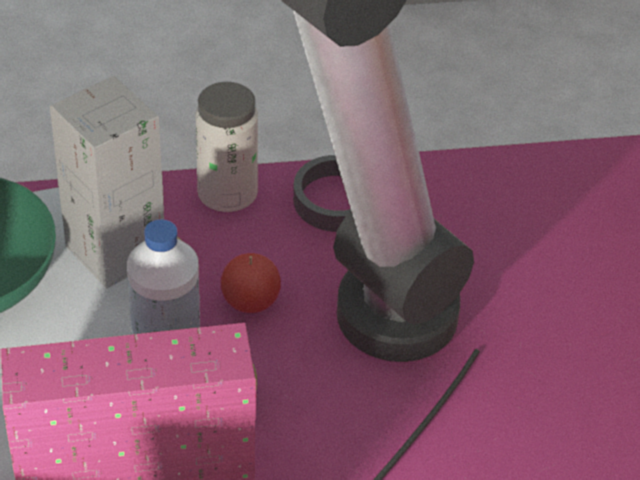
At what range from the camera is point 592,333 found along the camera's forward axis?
1.681m

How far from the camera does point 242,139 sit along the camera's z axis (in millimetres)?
1704

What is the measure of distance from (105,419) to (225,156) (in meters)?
0.392

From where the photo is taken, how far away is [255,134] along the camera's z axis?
1.720 metres

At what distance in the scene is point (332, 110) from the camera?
1387 millimetres

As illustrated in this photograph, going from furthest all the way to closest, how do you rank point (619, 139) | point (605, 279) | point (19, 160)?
point (19, 160) → point (619, 139) → point (605, 279)

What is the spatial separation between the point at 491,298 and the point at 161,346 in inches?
16.48

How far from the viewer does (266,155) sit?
2963mm

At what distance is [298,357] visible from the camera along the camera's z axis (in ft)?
5.405

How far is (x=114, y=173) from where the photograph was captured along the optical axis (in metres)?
1.598

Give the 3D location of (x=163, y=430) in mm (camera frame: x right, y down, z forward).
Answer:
(-133, 162, 1436)

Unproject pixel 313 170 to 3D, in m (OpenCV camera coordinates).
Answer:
(-0.007, -0.074, 1.804)

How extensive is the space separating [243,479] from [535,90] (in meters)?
1.735

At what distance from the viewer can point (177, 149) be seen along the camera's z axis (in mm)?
2966

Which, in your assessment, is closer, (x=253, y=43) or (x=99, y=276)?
(x=99, y=276)

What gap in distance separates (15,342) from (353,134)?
44.7 cm

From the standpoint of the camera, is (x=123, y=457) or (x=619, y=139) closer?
(x=123, y=457)
